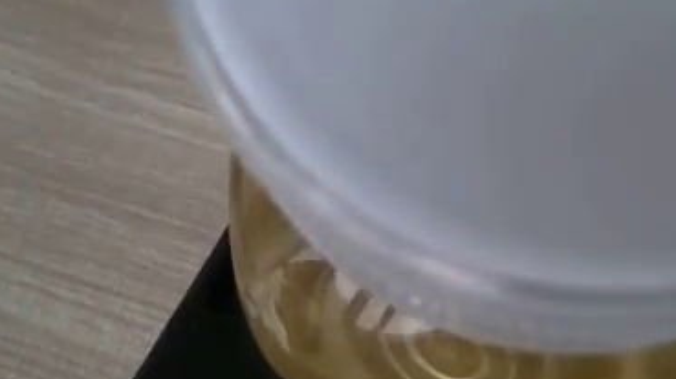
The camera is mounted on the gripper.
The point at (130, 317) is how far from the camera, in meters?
0.215
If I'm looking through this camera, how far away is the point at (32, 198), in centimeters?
23.3
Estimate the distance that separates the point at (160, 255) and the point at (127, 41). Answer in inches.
3.3
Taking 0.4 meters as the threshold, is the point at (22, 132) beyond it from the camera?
No.
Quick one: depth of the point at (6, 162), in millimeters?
239
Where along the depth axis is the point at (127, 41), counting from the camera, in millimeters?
239
